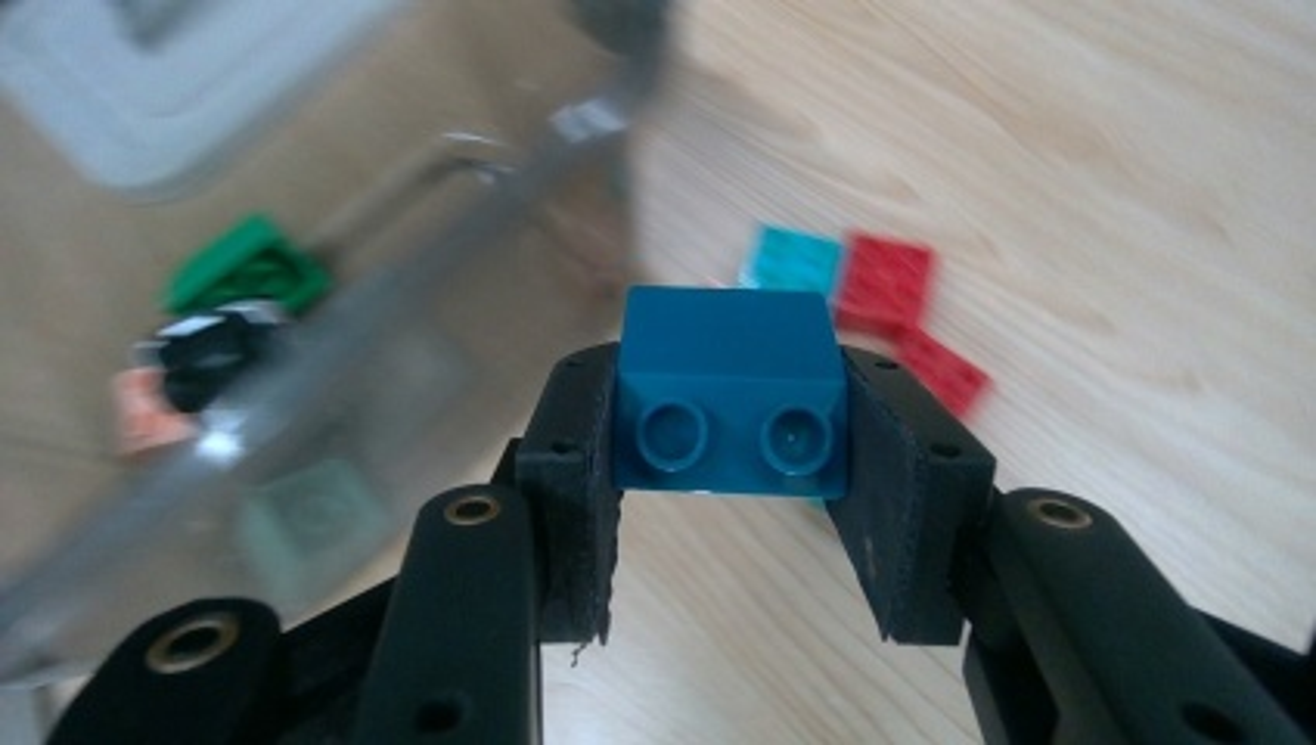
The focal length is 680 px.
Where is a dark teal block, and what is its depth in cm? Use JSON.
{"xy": [727, 426], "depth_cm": 9.5}
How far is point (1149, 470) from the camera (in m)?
0.224
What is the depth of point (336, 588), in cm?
23.9
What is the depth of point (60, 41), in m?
0.338
